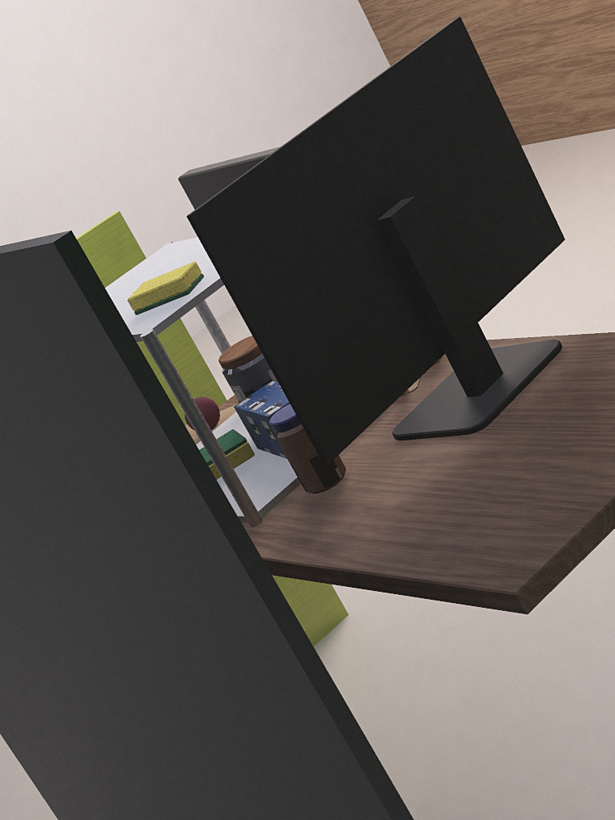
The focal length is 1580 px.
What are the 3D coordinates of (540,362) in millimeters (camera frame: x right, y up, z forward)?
(306, 63, 2081)

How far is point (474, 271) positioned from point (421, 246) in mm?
129

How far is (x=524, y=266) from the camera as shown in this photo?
86.36 inches

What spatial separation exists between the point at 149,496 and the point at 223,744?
381 mm

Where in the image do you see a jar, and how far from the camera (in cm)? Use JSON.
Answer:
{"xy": [304, 453], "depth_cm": 205.0}

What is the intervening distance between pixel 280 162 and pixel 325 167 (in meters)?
0.07

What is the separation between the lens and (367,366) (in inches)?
78.10

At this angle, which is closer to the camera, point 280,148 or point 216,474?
point 280,148

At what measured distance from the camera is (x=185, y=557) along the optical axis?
58.28 inches

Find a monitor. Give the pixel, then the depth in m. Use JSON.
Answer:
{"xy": [389, 251], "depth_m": 2.025}

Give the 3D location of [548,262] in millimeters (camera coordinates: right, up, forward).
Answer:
(690, 422, 4515)

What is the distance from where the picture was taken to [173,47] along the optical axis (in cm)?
566.8

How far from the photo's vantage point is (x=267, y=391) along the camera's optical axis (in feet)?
7.44

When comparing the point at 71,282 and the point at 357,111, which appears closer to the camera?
the point at 71,282

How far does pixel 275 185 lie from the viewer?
1908 millimetres

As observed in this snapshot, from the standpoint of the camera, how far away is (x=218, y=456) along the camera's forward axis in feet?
6.71

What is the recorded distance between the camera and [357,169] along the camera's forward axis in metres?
2.00

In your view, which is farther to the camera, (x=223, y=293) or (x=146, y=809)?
(x=223, y=293)

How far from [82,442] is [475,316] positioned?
2.548 feet
